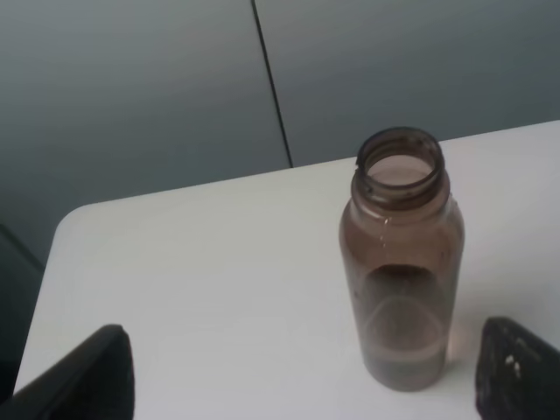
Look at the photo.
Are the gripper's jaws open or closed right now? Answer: Open
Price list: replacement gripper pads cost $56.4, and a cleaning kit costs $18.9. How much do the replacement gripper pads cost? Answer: $56.4
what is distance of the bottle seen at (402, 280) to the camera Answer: 270 millimetres
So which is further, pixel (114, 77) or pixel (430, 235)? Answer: pixel (114, 77)
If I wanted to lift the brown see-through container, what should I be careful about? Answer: Keep it upright; its top is open
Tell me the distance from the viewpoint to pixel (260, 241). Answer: 491 millimetres
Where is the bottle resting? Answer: The bottle is standing on the white table.
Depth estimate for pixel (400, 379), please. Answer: 363 millimetres
